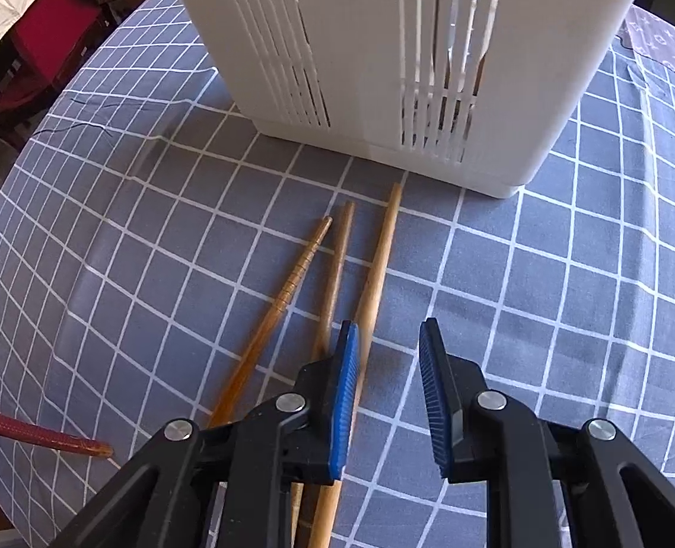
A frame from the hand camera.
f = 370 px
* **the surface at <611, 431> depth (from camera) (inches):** 2.3
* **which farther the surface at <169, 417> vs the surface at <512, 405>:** surface at <169, 417>
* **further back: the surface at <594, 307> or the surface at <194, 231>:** surface at <194, 231>
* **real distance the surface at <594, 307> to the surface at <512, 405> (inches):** 3.3
